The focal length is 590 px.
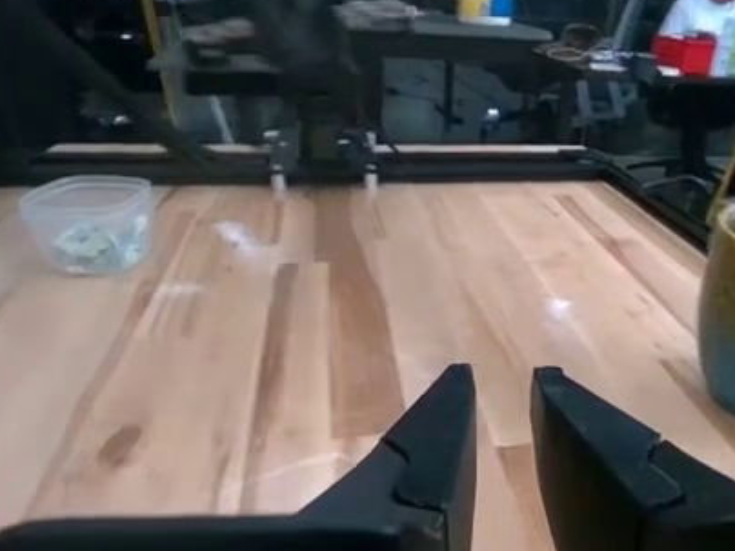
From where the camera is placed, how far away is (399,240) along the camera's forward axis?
22.59 inches

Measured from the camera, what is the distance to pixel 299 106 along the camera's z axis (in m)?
0.704

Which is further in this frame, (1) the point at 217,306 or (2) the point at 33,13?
(2) the point at 33,13

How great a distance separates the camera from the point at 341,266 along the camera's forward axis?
0.524m

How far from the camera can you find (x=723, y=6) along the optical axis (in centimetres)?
224.1

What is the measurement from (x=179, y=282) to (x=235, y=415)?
0.601 ft

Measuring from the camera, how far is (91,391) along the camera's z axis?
0.373m

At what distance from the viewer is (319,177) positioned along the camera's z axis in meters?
0.725

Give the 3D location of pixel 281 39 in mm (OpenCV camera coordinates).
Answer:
(-68, -191, 496)

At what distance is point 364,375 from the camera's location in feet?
1.244

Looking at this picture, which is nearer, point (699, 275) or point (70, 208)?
point (699, 275)

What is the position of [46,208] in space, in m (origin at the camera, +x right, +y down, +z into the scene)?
(-0.249, -0.052, 0.504)

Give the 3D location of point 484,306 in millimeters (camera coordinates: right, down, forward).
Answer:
(93, 24, 456)

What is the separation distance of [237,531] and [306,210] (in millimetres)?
618

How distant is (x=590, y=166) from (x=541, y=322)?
0.398 m

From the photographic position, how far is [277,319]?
0.445 meters

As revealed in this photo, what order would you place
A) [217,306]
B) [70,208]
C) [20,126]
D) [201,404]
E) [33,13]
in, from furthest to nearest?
1. [20,126]
2. [33,13]
3. [70,208]
4. [217,306]
5. [201,404]

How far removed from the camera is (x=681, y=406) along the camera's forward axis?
13.22 inches

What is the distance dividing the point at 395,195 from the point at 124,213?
0.979 ft

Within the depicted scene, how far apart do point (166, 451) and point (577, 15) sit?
11.515 feet

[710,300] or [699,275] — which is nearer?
[710,300]

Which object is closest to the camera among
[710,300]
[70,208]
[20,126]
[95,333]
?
[710,300]
